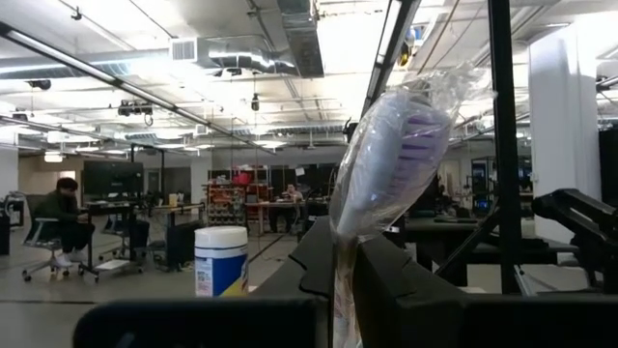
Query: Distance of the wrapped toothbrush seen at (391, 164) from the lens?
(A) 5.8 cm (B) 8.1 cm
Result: (B) 8.1 cm
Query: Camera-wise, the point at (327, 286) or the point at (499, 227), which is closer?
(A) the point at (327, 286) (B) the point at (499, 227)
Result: (A) the point at (327, 286)
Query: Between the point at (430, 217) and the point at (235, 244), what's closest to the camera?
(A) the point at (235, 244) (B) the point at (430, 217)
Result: (A) the point at (235, 244)
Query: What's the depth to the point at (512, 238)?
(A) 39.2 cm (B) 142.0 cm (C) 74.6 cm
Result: (C) 74.6 cm
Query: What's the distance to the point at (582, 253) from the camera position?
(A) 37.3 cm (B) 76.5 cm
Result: (B) 76.5 cm
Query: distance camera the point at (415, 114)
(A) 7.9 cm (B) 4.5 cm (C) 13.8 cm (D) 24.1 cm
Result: (A) 7.9 cm
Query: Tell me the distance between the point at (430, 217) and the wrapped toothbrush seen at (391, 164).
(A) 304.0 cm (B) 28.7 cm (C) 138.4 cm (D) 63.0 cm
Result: (C) 138.4 cm
